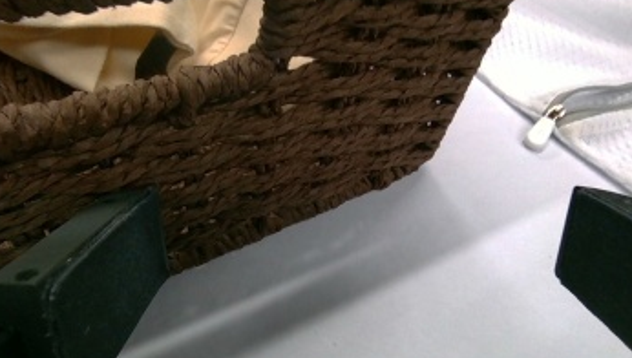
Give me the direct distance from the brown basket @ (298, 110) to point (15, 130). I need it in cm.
6.7 centimeters
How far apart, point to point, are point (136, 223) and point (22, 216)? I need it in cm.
3.5 centimeters
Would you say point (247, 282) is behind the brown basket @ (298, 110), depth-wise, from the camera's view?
yes
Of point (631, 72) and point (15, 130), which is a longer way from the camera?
point (631, 72)
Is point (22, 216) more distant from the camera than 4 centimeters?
yes
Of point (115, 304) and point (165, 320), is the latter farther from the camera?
yes
